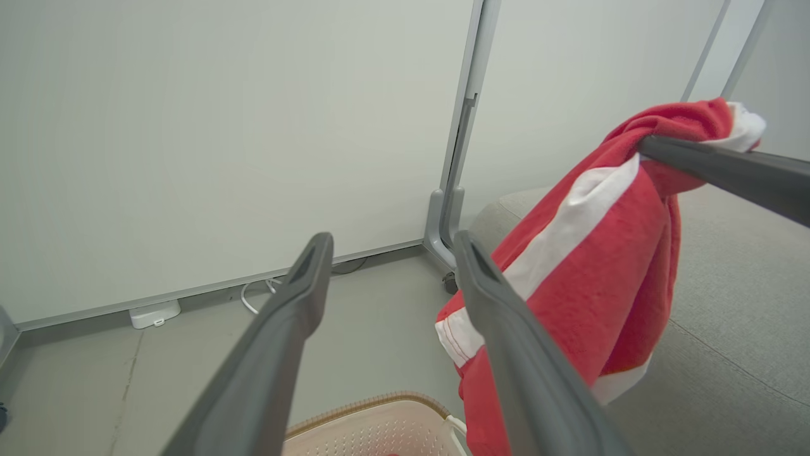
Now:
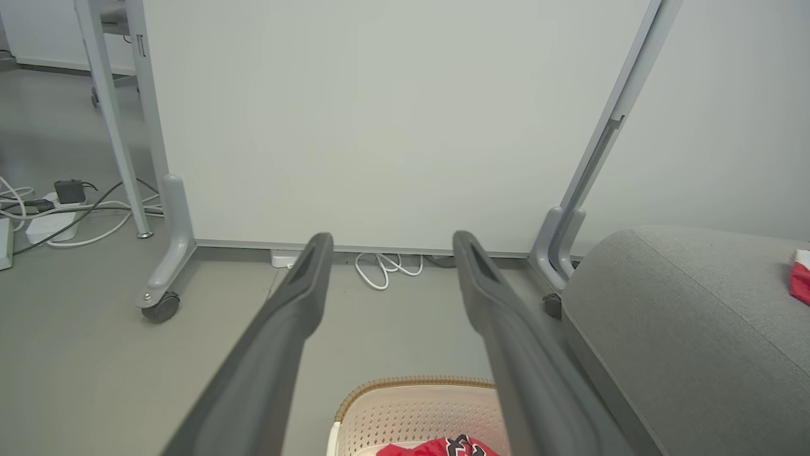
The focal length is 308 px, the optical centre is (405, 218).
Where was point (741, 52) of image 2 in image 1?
[563, 21]
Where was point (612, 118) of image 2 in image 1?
[467, 96]
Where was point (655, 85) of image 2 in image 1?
[497, 61]
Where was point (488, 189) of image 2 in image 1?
[366, 186]
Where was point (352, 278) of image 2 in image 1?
[239, 315]
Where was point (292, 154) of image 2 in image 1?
[114, 193]
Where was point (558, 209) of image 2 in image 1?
[439, 191]
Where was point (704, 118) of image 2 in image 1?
[544, 86]
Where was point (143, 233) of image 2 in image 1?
out of view
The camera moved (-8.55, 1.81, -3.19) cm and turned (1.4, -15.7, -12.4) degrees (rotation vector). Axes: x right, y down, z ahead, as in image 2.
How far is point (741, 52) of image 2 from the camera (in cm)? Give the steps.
Match in image 1: (563, 21)
Lens distortion: too large to triangulate
Estimated depth: about 67.9 cm
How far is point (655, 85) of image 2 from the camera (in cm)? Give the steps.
Match in image 1: (497, 61)
Lens distortion: too large to triangulate
Estimated depth: about 71.0 cm
